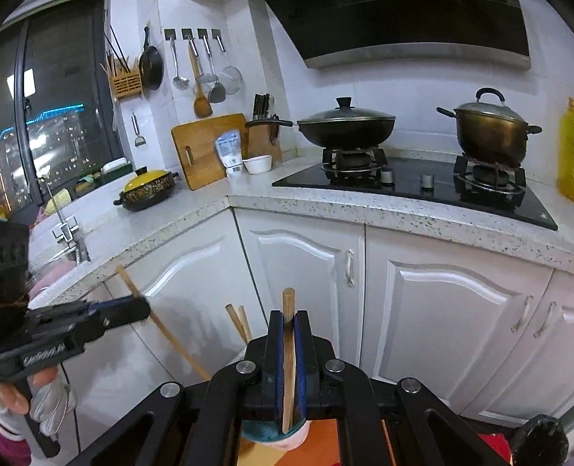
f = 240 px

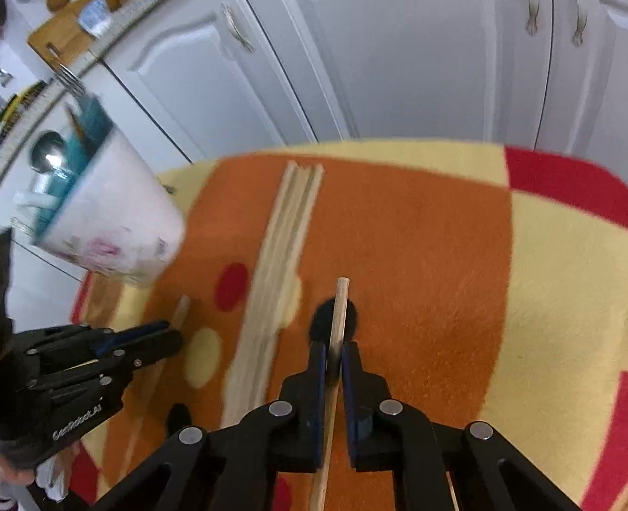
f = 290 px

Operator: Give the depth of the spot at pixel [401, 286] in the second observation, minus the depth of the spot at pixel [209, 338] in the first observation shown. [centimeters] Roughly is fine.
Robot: -64 centimetres
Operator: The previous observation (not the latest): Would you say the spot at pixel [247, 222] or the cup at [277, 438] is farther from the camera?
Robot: The spot at pixel [247, 222]
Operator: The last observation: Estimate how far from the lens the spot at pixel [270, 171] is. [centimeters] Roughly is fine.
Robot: Approximately 24 centimetres
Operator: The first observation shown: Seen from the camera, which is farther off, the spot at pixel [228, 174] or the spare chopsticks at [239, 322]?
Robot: The spot at pixel [228, 174]
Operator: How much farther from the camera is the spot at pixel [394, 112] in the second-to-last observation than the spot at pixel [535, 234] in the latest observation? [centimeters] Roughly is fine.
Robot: 69 centimetres
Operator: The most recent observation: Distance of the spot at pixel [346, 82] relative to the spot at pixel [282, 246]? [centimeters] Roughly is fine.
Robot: Approximately 39 centimetres
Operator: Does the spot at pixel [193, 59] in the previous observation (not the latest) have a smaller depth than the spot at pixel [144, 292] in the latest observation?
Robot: No
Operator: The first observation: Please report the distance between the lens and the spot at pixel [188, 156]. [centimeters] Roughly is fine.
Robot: Approximately 89 centimetres
